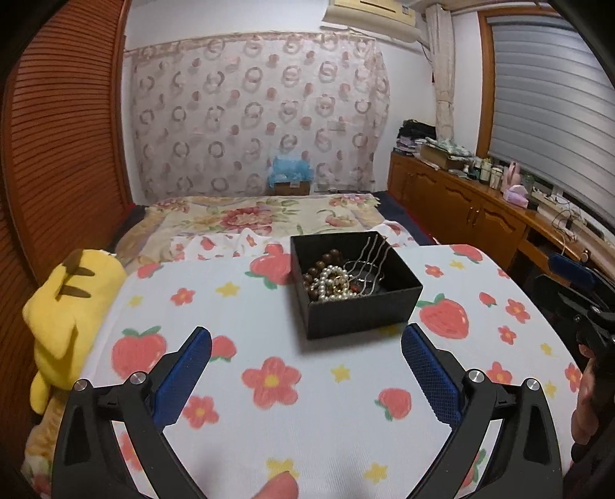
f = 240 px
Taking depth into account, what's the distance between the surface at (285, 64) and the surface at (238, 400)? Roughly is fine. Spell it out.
eighty-six inches
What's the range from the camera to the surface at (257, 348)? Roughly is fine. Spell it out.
nine inches
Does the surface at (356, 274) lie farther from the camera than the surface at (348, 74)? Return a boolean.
false
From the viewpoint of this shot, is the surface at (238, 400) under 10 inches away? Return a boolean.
true
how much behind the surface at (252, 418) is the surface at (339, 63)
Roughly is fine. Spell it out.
fifty-two inches
